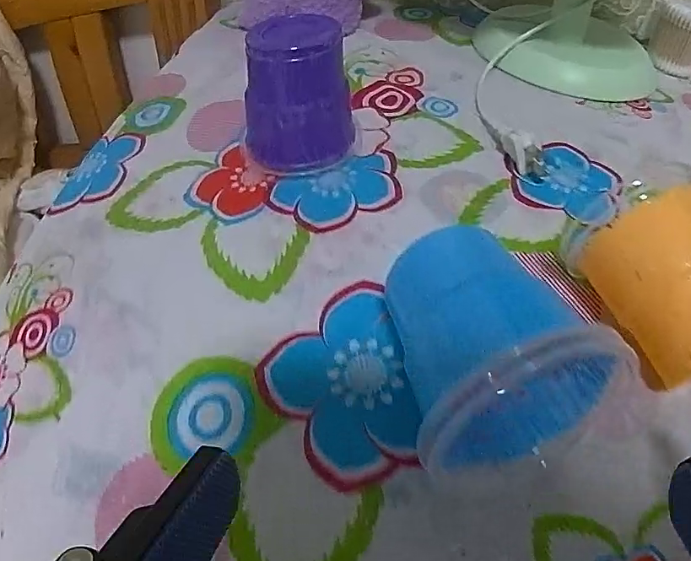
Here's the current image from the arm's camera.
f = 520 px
- Distance from camera: which is greater, the spot at (381, 110) or the spot at (534, 262)?
= spot at (381, 110)
- The spot at (522, 88) is how far from the camera in centimeters?
= 37.0
- How much distance separates the camera from the spot at (146, 304) in centimeters?
= 24.1
- Would you say the spot at (48, 426) sits under 40 centimetres away from the camera? Reply YES or NO.
= YES
- Determine the distance from the spot at (631, 176) to the spot at (522, 88). Give it in centimeters.
= 12.2
- distance from the spot at (146, 304) to the spot at (48, 426) in centimeters?
= 7.6
- The spot at (631, 176) — depth in centimeters?
= 29.5
